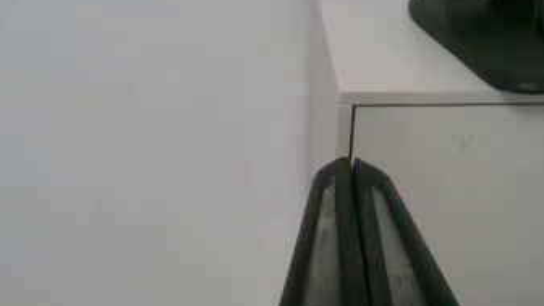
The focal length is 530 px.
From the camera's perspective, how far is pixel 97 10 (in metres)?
0.562

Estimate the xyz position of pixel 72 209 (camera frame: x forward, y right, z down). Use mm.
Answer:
(690, -257, 74)

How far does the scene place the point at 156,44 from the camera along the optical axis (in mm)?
581

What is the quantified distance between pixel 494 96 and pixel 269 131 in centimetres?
33.9

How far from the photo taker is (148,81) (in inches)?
23.72

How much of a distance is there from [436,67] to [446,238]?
5.11 inches

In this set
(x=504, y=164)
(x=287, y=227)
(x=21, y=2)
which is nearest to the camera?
(x=504, y=164)

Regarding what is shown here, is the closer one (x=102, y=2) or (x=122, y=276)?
(x=102, y=2)

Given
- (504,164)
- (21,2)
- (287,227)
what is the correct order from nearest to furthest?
(504,164)
(21,2)
(287,227)

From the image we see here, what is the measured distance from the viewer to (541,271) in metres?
0.415

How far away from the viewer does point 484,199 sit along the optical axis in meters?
0.370

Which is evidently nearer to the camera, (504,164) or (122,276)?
(504,164)

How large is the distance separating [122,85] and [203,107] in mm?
91

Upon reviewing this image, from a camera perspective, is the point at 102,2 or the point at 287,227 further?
the point at 287,227

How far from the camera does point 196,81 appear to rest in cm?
60.3

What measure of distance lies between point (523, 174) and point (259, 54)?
1.050 feet

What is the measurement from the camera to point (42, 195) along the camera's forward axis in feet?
2.222

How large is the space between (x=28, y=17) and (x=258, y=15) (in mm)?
233

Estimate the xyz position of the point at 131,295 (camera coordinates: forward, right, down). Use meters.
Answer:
(0.773, -0.206, 0.210)

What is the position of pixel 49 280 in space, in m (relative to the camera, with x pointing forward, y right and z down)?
(0.754, -0.316, 0.183)

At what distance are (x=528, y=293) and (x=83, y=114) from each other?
1.648 ft

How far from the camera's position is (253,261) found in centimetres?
73.9

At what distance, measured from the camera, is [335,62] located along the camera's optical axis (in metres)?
0.357
